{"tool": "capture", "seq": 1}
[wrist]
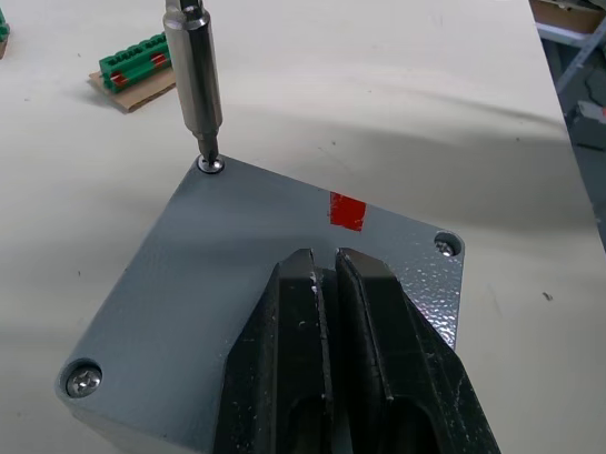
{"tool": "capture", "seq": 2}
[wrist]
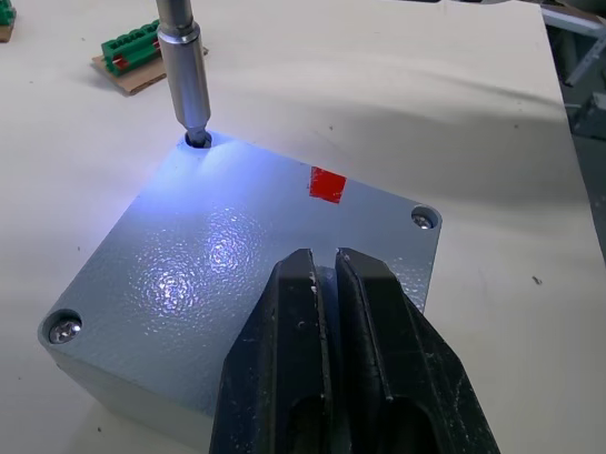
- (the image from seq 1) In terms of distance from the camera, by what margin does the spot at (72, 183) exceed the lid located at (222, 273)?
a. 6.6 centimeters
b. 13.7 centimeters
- a. 6.6 centimeters
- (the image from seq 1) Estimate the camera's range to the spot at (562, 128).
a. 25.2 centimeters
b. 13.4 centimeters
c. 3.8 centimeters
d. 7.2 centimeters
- a. 25.2 centimeters
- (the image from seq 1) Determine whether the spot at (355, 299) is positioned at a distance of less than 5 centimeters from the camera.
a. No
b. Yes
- a. No
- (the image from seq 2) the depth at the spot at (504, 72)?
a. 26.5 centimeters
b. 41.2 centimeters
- a. 26.5 centimeters
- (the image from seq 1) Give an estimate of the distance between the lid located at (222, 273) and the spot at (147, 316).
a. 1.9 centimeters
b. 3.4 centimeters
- a. 1.9 centimeters
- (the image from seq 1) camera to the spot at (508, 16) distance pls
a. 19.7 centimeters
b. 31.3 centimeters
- b. 31.3 centimeters
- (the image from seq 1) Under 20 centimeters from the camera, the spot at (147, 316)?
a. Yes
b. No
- a. Yes
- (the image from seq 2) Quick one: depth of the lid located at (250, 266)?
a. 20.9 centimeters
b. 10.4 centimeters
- b. 10.4 centimeters
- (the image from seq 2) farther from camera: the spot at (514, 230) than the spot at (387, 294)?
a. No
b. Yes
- b. Yes
